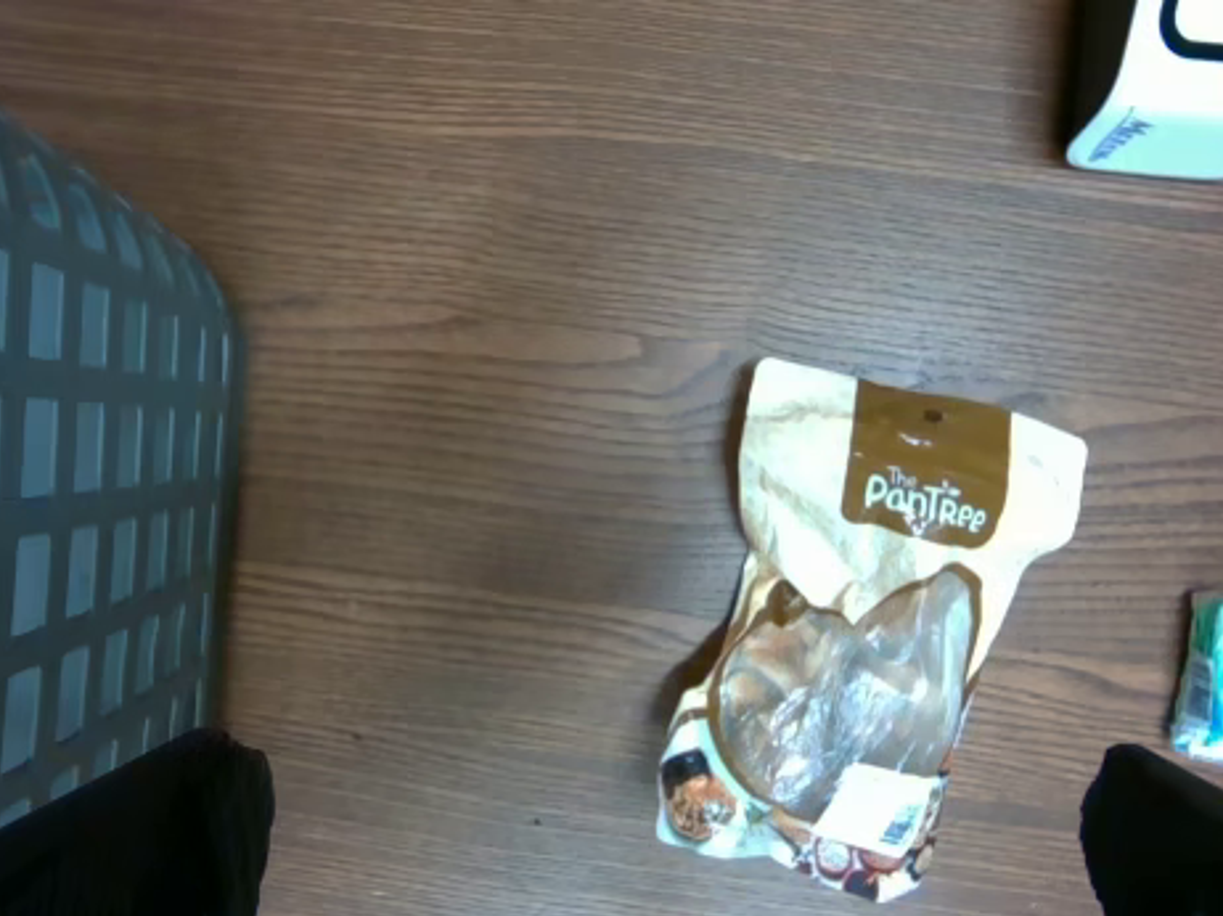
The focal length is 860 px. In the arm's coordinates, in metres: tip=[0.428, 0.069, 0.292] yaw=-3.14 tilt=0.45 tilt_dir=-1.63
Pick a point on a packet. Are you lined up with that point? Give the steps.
Packet: pixel (906, 488)
Where the gripper would land: (643, 546)
Offset right in the picture ≈ 0.107 m
Offset up in the picture ≈ 0.029 m
Picture right, in the arm's axes = (cos(yaw), sin(yaw)) = (cos(-3.14), sin(-3.14)) = (-1.000, -0.002)
Picture up, in the arm's axes = (-sin(yaw), cos(yaw)) = (0.002, -1.000)
Move = offset right × picture right + offset up × picture up = 0.107 × (-1.000, -0.002) + 0.029 × (0.002, -1.000) = (-0.107, -0.029) m
Goal = tip + move = (0.428, 0.069) + (-0.107, -0.029) = (0.321, 0.040) m
Distance to move = √((-0.107)² + (-0.029)²) = 0.111 m
Lined up (within 0.02 m)? 0.111 ≥ 0.02, so no
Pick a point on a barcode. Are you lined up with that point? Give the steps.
Barcode: pixel (901, 824)
Where the gripper would land: (643, 546)
Offset right in the picture ≈ 0.113 m
Offset up in the picture ≈ -0.118 m
Picture right, in the arm's axes = (cos(yaw), sin(yaw)) = (cos(-3.14), sin(-3.14)) = (-1.000, -0.002)
Picture up, in the arm's axes = (-sin(yaw), cos(yaw)) = (0.002, -1.000)
Move = offset right × picture right + offset up × picture up = 0.113 × (-1.000, -0.002) + (-0.118) × (0.002, -1.000) = (-0.113, 0.118) m
Goal = tip + move = (0.428, 0.069) + (-0.113, 0.118) = (0.315, 0.187) m
Distance to move = √((-0.113)² + 0.118²) = 0.163 m
Lined up (within 0.02 m)? 0.163 ≥ 0.02, so no
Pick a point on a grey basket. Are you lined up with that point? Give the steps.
Grey basket: pixel (30, 348)
Where the gripper would land: (643, 546)
Offset right in the picture ≈ -0.164 m
Offset up in the picture ≈ 0.064 m
Picture right, in the arm's axes = (cos(yaw), sin(yaw)) = (cos(-3.14), sin(-3.14)) = (-1.000, -0.002)
Picture up, in the arm's axes = (-sin(yaw), cos(yaw)) = (0.002, -1.000)
Move = offset right × picture right + offset up × picture up = -0.164 × (-1.000, -0.002) + 0.064 × (0.002, -1.000) = (0.164, -0.064) m
Goal = tip + move = (0.428, 0.069) + (0.164, -0.064) = (0.592, 0.005) m
Distance to move = √(0.164² + (-0.064)²) = 0.176 m
Lined up (within 0.02 m)? 0.176 ≥ 0.02, so no
